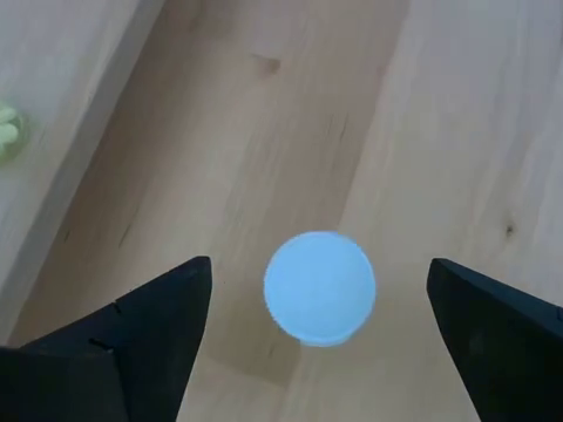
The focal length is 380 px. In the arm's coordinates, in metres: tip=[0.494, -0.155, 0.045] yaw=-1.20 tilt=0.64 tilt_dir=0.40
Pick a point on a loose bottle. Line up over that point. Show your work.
Loose bottle: at (319, 288)
Where the gripper would land: (320, 280)
Error right in the picture ~ -0.001 m
Error up in the picture ~ -0.005 m
Picture right, in the arm's axes = (cos(yaw), sin(yaw)) = (cos(-1.20), sin(-1.20)) = (0.362, -0.932)
Picture up, in the arm's axes = (-sin(yaw), cos(yaw)) = (0.932, 0.362)
Move = error right * picture right + error up * picture up = -0.001 * (0.362, -0.932) + (-0.005) * (0.932, 0.362) = (-0.005, -0.001) m
Target = tip + move = (0.494, -0.155) + (-0.005, -0.001) = (0.489, -0.156) m
Length of the move = sqrt((-0.005)**2 + (-0.001)**2) = 0.005 m
Lined up already (within 0.02 m)? 0.005 < 0.02, so yes
